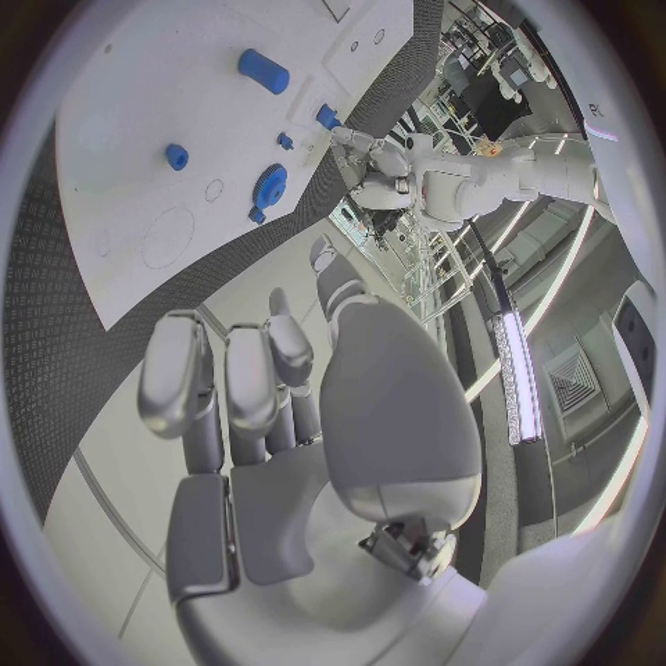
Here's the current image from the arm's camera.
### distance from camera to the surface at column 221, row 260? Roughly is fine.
about 28 cm

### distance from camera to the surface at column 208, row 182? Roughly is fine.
about 15 cm

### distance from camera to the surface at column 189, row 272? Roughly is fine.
about 22 cm

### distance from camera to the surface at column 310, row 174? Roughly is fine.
about 33 cm

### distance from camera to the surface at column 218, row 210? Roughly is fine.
about 19 cm

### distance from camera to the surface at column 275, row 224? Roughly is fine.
about 38 cm

